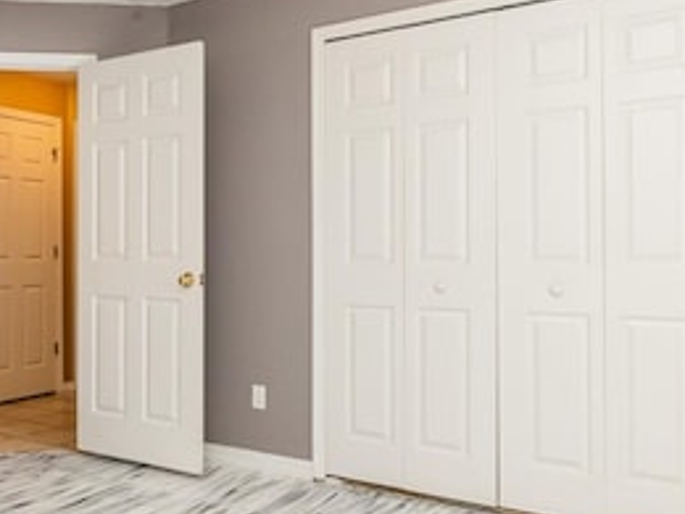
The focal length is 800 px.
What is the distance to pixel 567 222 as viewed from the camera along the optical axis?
11.5 ft

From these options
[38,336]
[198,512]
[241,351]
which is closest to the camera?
[198,512]

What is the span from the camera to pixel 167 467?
13.0 feet

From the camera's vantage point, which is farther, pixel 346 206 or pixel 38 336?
pixel 38 336

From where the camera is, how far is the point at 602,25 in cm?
344

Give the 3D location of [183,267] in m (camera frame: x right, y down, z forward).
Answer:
(-0.81, 0.05, 3.97)

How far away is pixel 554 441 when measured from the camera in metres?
3.53

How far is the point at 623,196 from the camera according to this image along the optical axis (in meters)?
3.40

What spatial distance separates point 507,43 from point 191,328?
6.30 ft

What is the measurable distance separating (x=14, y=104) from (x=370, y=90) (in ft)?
10.2

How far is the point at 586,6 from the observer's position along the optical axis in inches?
136

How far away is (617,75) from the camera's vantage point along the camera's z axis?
11.2ft

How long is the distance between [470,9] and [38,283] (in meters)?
3.83

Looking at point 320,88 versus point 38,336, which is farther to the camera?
point 38,336

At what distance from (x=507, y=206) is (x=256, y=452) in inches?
67.4

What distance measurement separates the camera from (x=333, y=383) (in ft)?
13.0

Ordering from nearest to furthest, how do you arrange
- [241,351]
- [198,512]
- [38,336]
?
1. [198,512]
2. [241,351]
3. [38,336]

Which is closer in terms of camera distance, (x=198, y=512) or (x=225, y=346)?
(x=198, y=512)

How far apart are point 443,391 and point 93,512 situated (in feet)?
5.34

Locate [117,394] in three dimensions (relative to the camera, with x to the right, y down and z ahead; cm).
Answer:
(-121, 74, 412)

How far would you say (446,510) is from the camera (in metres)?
3.66

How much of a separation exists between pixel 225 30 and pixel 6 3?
1.22 meters

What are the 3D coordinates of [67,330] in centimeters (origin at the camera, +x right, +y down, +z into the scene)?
(-226, 61, 623)
